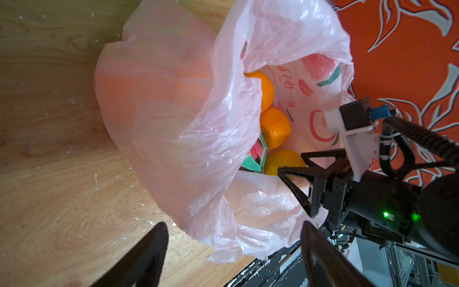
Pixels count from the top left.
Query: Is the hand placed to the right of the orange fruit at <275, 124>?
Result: No
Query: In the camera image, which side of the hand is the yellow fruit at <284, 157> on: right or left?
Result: Right
